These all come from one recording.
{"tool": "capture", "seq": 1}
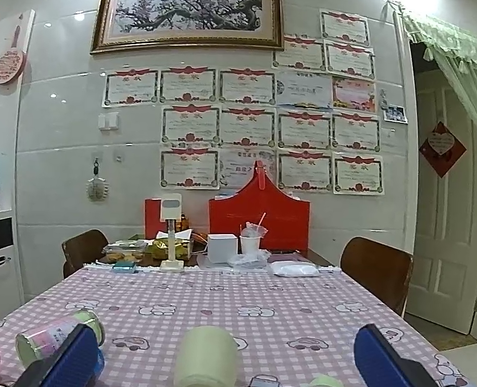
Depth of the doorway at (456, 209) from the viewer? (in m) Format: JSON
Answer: {"answer_m": 2.01}
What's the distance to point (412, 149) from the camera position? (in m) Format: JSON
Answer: {"answer_m": 1.56}
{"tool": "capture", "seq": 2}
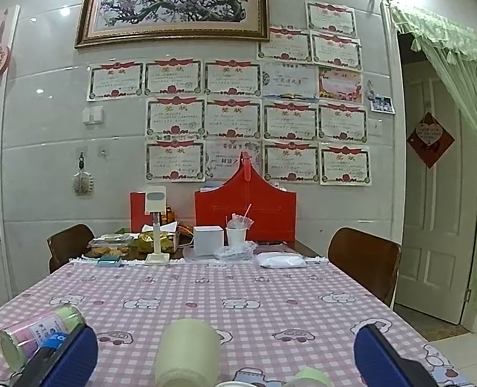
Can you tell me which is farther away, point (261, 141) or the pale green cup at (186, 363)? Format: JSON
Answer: {"answer": "point (261, 141)"}
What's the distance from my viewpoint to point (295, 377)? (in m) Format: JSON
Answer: {"answer_m": 0.29}
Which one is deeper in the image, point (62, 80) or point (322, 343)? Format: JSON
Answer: {"answer": "point (62, 80)"}
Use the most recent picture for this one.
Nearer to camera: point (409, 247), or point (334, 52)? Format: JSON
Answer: {"answer": "point (334, 52)"}
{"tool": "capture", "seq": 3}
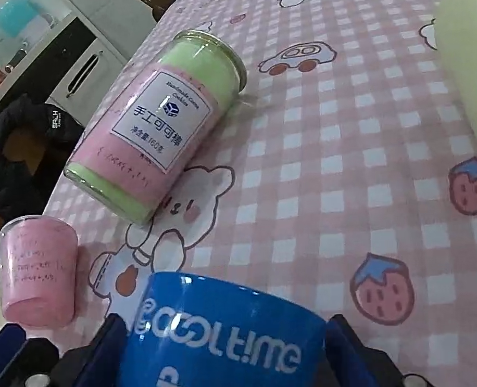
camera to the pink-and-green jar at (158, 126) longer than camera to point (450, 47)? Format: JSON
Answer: {"answer": true}
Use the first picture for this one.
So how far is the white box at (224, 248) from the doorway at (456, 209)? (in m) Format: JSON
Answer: {"answer_m": 1.91}
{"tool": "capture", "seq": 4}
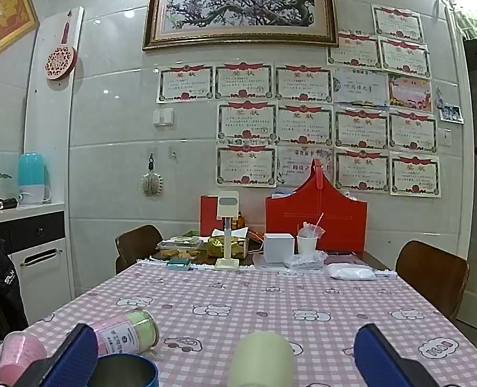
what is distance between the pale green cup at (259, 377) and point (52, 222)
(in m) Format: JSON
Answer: {"answer_m": 1.55}
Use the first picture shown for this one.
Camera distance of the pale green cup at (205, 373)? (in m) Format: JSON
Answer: {"answer_m": 0.30}
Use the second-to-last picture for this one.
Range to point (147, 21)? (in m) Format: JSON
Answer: {"answer_m": 1.24}
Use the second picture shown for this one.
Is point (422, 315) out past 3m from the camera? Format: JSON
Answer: {"answer": false}
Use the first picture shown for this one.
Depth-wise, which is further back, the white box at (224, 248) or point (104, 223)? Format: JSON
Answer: {"answer": "point (104, 223)"}
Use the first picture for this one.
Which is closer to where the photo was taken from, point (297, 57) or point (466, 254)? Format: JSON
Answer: {"answer": "point (297, 57)"}
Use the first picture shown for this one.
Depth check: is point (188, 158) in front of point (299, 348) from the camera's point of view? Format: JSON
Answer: {"answer": false}
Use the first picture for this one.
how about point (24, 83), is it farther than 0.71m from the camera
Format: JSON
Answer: {"answer": true}
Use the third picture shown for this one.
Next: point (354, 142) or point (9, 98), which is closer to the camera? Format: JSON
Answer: {"answer": "point (354, 142)"}
